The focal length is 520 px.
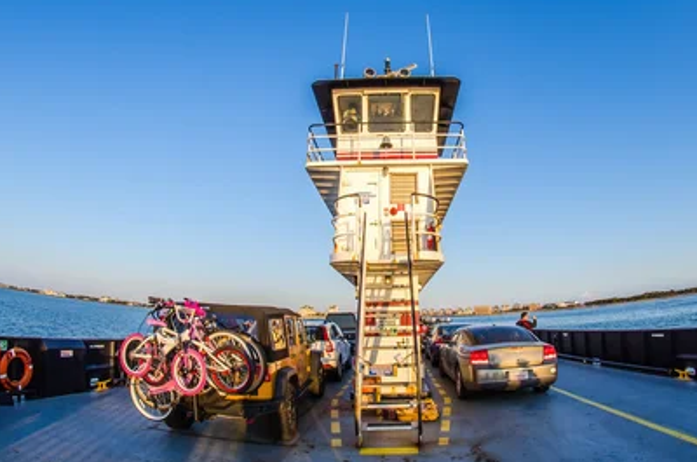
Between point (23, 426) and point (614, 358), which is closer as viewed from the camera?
point (23, 426)

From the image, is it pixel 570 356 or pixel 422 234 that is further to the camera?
pixel 570 356

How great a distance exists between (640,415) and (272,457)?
4.99 m

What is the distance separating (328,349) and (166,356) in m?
7.08

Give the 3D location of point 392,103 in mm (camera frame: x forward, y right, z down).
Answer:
(12750, 1129, -3166)

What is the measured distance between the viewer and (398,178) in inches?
454

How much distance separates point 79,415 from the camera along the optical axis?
8.70m

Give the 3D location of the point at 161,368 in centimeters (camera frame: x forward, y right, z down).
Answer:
(689, -230, 170)

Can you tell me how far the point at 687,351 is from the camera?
10856 mm

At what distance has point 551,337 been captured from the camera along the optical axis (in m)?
20.5

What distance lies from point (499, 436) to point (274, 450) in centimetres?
279

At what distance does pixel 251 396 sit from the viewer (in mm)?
6883

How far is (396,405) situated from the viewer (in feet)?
24.0

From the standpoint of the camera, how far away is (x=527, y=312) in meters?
19.0

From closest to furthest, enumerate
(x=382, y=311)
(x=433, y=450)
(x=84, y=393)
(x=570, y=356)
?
(x=433, y=450) → (x=382, y=311) → (x=84, y=393) → (x=570, y=356)

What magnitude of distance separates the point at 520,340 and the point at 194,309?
576 centimetres

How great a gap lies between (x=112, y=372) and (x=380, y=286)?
6.92 meters

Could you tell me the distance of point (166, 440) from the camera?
23.3ft

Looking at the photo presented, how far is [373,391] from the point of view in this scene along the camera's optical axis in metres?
8.66

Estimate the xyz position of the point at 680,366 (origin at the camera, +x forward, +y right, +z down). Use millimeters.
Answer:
(10960, 7247, 2963)

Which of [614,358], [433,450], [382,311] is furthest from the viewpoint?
[614,358]

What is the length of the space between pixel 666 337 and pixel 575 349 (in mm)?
5999
